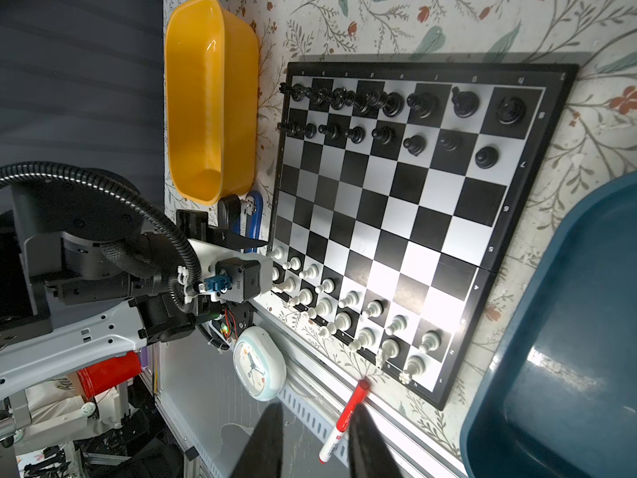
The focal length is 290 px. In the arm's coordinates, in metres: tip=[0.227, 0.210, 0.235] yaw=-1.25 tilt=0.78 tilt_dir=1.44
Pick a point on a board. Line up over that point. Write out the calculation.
Board: at (403, 223)
Spot straight below the gripper: (478, 285)
Gap right in the image ≈ -0.070 m
Gap up in the image ≈ 0.046 m
Image right, in the arm's axes = (cos(yaw), sin(yaw)) = (cos(-1.25), sin(-1.25)) = (0.315, -0.949)
Image up, in the arm's axes = (-sin(yaw), cos(yaw)) = (0.949, 0.315)
Move = gap right × image right + gap up × image up = -0.070 × (0.315, -0.949) + 0.046 × (0.949, 0.315) = (0.022, 0.081) m
Goal = tip + move = (0.227, 0.210) + (0.022, 0.081) = (0.249, 0.291) m
Length of the move = √(0.022² + 0.081²) = 0.084 m
Already lined up (within 0.02 m)? 0.084 ≥ 0.02, so no
